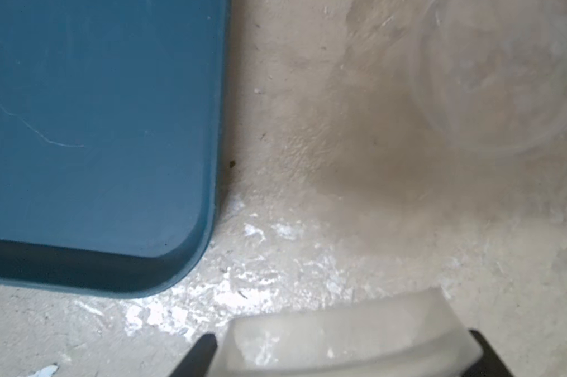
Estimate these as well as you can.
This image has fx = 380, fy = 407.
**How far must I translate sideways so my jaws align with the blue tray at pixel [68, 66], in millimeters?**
Left by 102 mm

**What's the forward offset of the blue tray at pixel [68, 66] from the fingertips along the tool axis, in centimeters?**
7.6 cm

